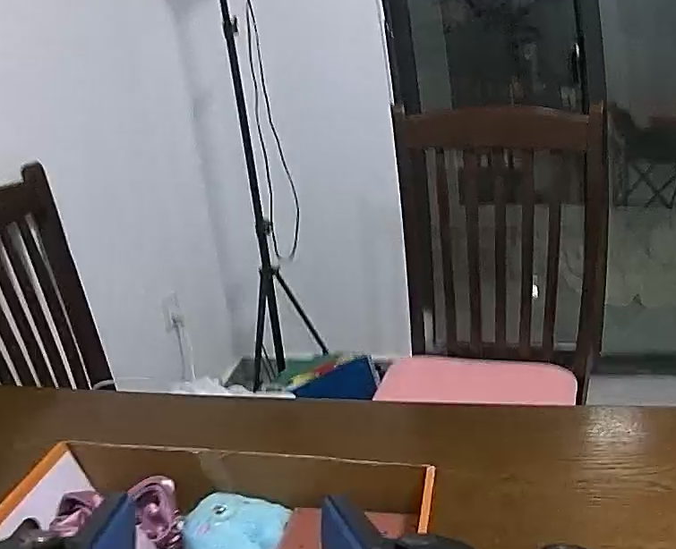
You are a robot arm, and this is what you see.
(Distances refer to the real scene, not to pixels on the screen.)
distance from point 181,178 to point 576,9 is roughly 125.8 centimeters
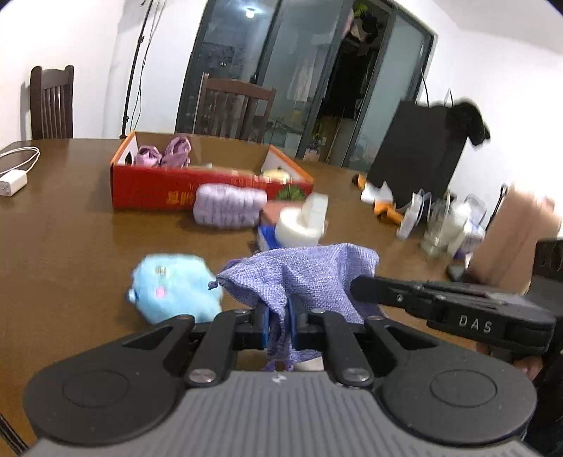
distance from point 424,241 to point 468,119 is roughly 35.4 centimeters
